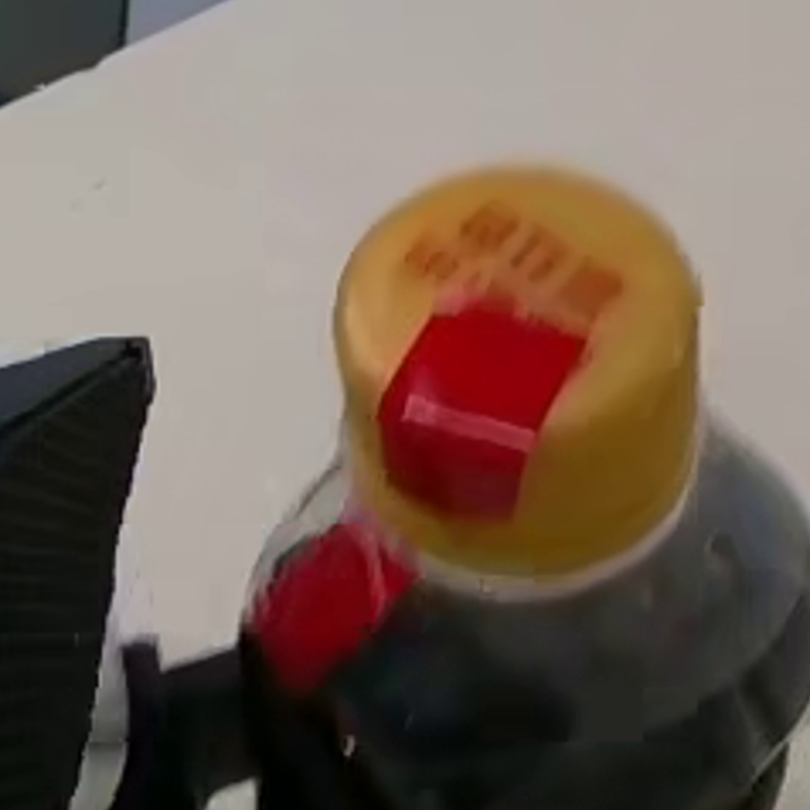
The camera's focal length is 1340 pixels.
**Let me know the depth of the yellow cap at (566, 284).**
10.7 cm.

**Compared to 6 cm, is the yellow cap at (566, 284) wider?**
No.

